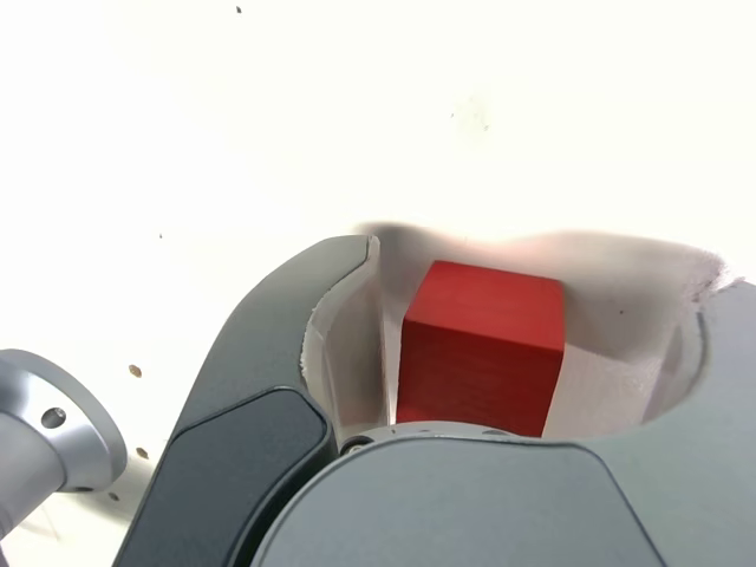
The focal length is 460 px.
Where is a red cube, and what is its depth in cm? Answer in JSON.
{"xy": [481, 330], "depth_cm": 11.6}
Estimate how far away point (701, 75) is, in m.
0.110
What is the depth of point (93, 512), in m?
0.333
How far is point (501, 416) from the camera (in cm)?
12.0
